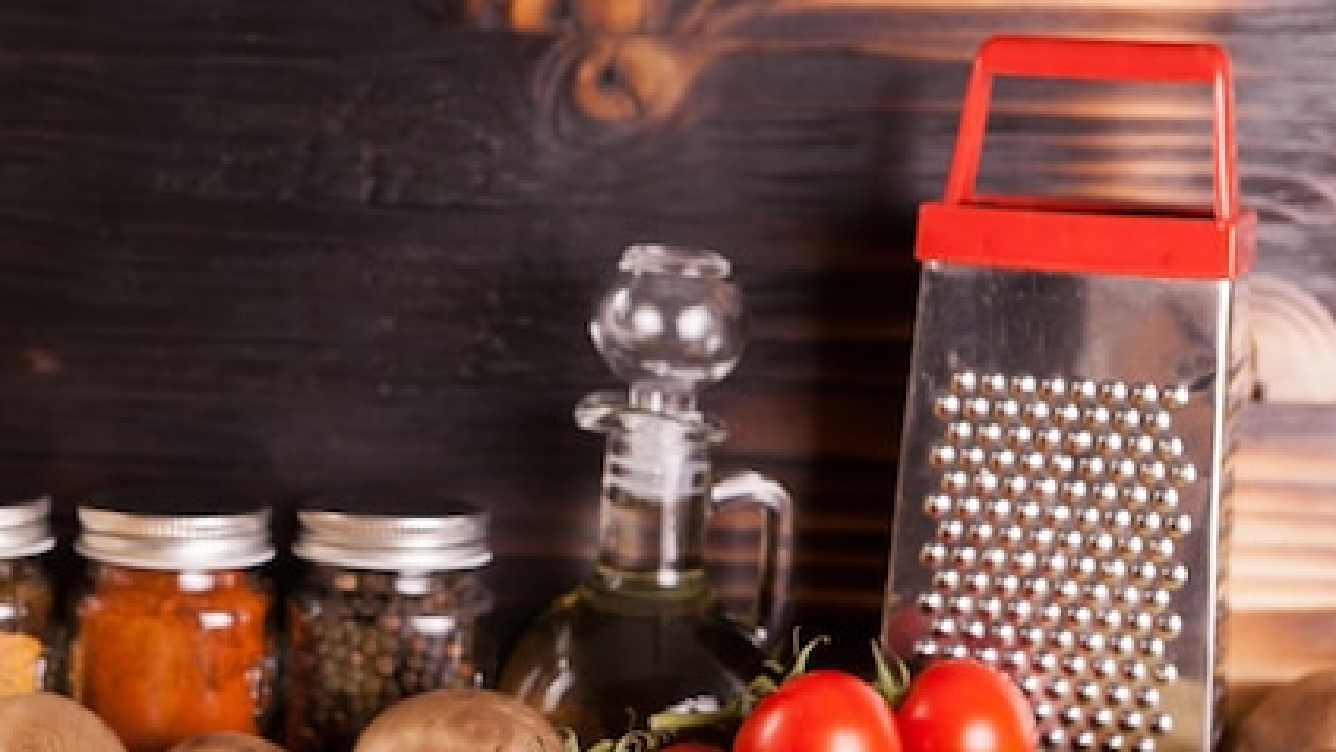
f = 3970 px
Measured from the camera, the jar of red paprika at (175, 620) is one hundred eighteen centimetres away.
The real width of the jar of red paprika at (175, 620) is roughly six centimetres.
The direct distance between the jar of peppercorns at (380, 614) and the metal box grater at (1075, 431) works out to twenty-one centimetres.
